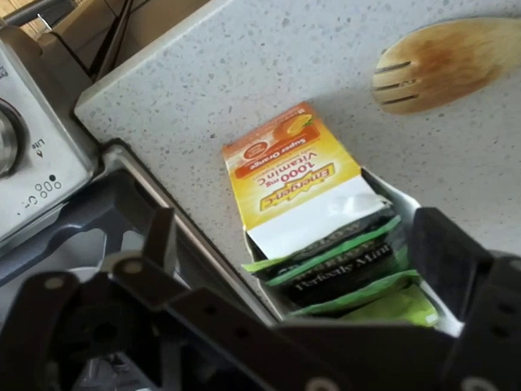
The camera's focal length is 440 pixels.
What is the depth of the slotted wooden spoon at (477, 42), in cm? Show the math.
True size ≈ 4.6 cm
Endpoints: (469, 18), (491, 81)
Size in pixels = √((491 − 469)² + (81 − 18)²) = 67 px
Depth = focal length × true size / size in pixels = 440 × 4.6 / 67 = 30.2 cm
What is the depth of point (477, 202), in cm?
36.3
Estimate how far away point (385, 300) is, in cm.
24.6
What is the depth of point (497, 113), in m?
0.325
